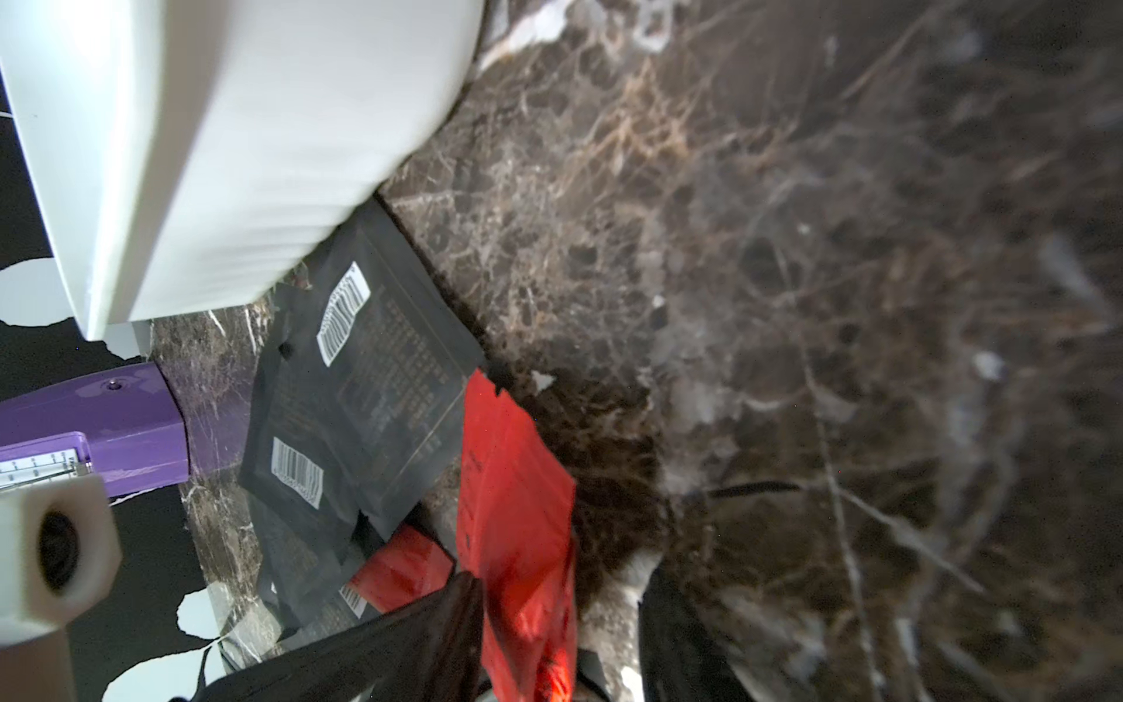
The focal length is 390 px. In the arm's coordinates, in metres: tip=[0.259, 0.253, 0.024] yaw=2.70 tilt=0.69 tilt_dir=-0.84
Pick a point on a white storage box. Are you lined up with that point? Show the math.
White storage box: at (212, 123)
Where the gripper would land if lowered straight down: (558, 584)
Gap right in the image ≈ -0.043 m
Gap up in the image ≈ 0.093 m
Image right, in the arm's axes = (cos(yaw), sin(yaw)) = (cos(2.70), sin(2.70)) = (-0.904, 0.427)
Image up, in the arm's axes = (-sin(yaw), cos(yaw)) = (-0.427, -0.904)
Move = gap right · image right + gap up · image up = -0.043 · (-0.904, 0.427) + 0.093 · (-0.427, -0.904) = (-0.001, -0.102) m
Target = tip + move = (0.259, 0.253) + (-0.001, -0.102) = (0.258, 0.151) m
Length of the move = √((-0.001)² + (-0.102)²) = 0.102 m
Lined up (within 0.02 m)? 0.102 ≥ 0.02, so no
